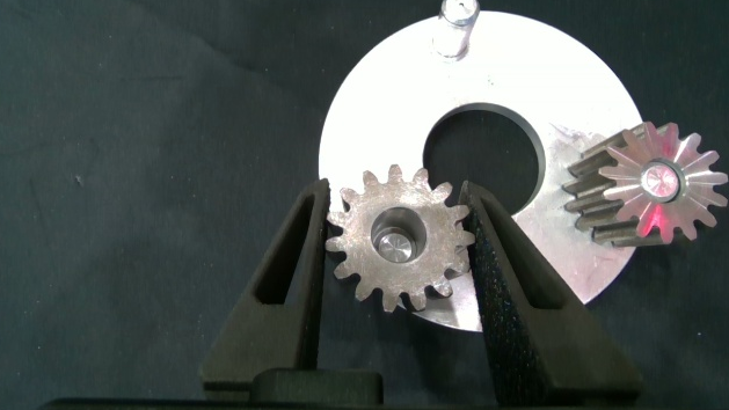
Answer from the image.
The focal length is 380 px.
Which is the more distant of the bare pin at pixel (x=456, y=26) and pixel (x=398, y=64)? Pixel (x=398, y=64)
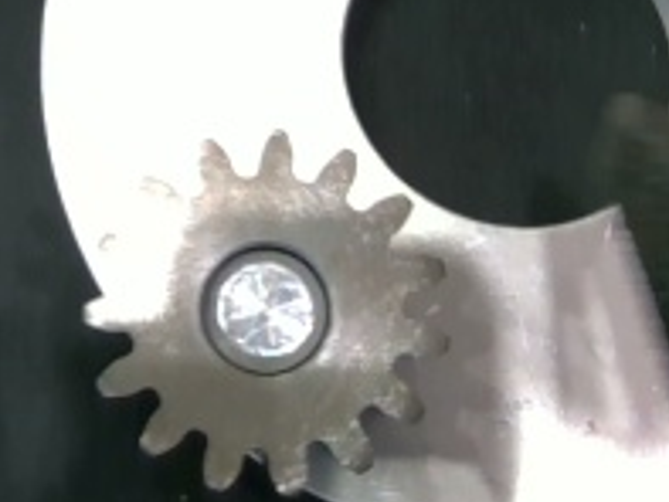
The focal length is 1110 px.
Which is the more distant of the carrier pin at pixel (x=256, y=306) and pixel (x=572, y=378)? Pixel (x=572, y=378)
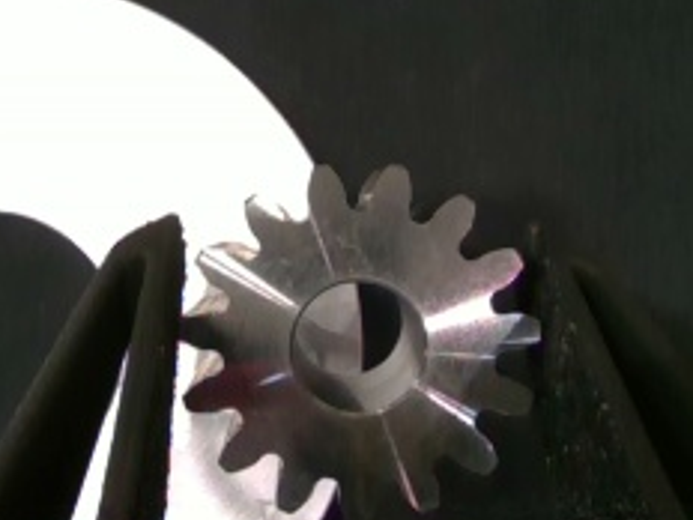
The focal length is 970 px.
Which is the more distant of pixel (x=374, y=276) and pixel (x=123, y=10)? Pixel (x=123, y=10)
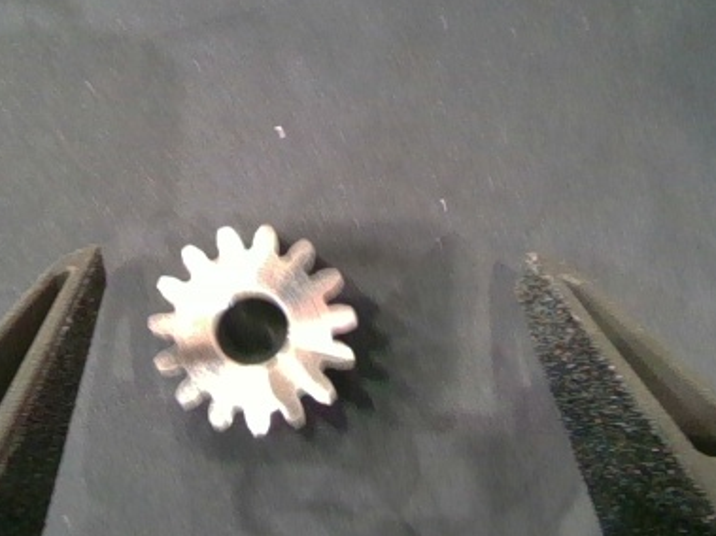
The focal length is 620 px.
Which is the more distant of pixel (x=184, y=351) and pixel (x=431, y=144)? Pixel (x=431, y=144)
